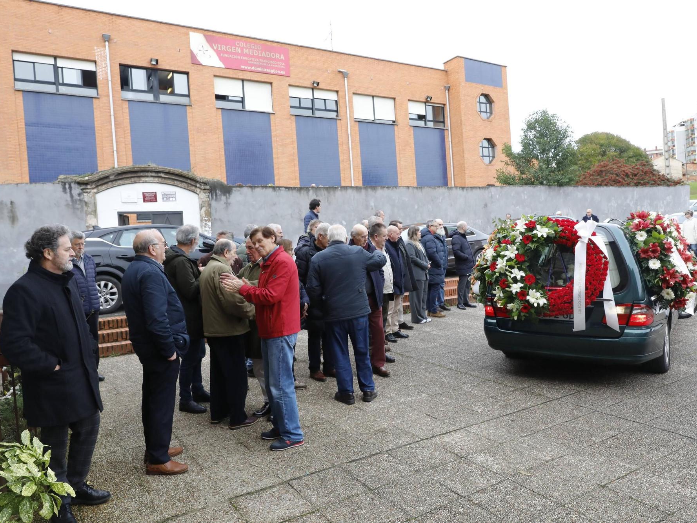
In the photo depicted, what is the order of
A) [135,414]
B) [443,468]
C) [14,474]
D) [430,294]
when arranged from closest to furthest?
[14,474] < [443,468] < [135,414] < [430,294]

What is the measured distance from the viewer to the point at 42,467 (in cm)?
252

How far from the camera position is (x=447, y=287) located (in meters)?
11.8

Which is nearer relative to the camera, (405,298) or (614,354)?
(614,354)

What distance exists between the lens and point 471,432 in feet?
15.2

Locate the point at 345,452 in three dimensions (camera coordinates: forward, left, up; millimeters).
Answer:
(4293, 26, -1509)

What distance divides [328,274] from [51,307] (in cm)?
270

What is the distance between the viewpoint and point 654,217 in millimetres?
6755

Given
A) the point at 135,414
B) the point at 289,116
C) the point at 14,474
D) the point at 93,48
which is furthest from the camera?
the point at 289,116

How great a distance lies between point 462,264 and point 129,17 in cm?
2064

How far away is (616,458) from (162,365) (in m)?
3.41

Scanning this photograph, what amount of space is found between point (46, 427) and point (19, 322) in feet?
2.26

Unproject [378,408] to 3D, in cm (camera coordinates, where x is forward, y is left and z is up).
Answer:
(533, -29, -144)

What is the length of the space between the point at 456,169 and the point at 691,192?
50.7 meters

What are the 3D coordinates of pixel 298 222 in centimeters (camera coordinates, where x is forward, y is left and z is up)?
(1707, 157, 123)

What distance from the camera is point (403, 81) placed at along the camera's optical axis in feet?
104

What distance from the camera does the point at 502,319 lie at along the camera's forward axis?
20.3 feet

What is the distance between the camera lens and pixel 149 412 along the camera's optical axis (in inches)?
159

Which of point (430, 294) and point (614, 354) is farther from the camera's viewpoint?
point (430, 294)

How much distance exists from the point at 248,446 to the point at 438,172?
3029 centimetres

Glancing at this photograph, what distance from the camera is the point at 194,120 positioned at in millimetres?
25043

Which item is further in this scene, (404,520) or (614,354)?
(614,354)

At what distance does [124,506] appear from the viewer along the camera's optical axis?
3.56m
